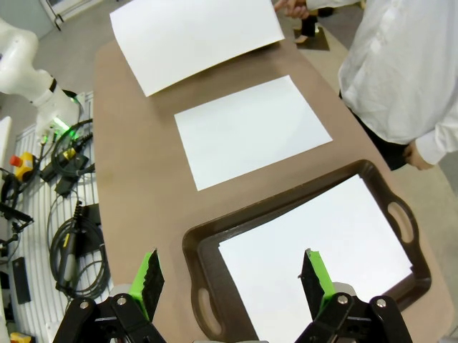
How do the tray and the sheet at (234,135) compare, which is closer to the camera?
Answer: tray
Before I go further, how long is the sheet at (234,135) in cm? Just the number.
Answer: 29.5
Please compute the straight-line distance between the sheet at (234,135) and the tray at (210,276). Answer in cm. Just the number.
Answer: 29.1
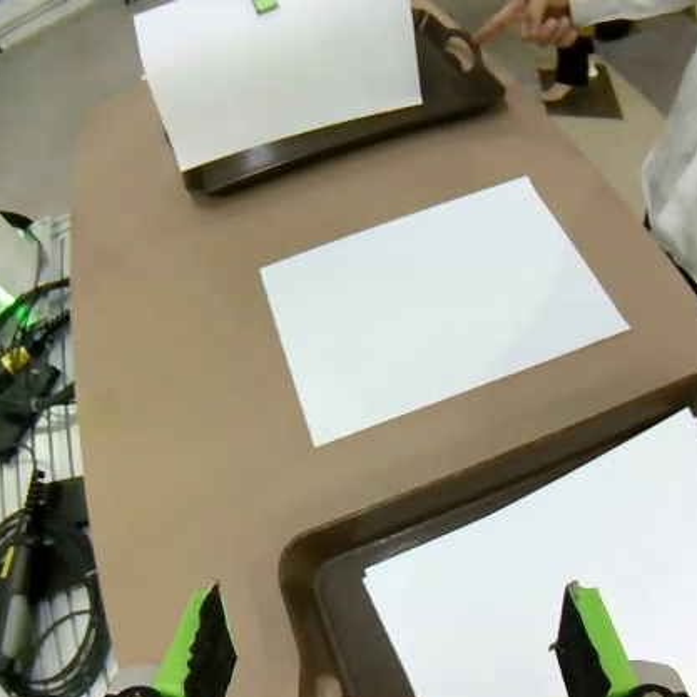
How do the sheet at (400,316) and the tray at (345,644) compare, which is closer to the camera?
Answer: tray
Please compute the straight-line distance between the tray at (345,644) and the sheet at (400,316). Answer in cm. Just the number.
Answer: 28.8
